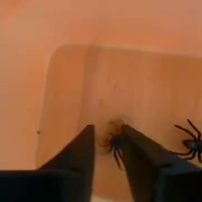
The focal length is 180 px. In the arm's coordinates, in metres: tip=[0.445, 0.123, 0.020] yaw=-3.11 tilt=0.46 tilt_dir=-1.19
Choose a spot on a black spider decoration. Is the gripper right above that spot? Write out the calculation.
Black spider decoration: at (115, 143)
Going straight down, the gripper lands at: (112, 129)
Error right in the picture ≈ 0.003 m
Error up in the picture ≈ -0.010 m
Picture right, in the arm's axes = (cos(yaw), sin(yaw)) = (cos(-3.11), sin(-3.11)) = (-1.000, -0.032)
Picture up, in the arm's axes = (-sin(yaw), cos(yaw)) = (0.032, -1.000)
Move = error right * picture right + error up * picture up = 0.003 * (-1.000, -0.032) + (-0.010) * (0.032, -1.000) = (-0.003, 0.010) m
Target = tip + move = (0.445, 0.123) + (-0.003, 0.010) = (0.442, 0.133) m
Length of the move = sqrt((-0.003)^2 + 0.010^2) = 0.010 m
Lined up (within 0.02 m)? 0.010 < 0.02, so yes
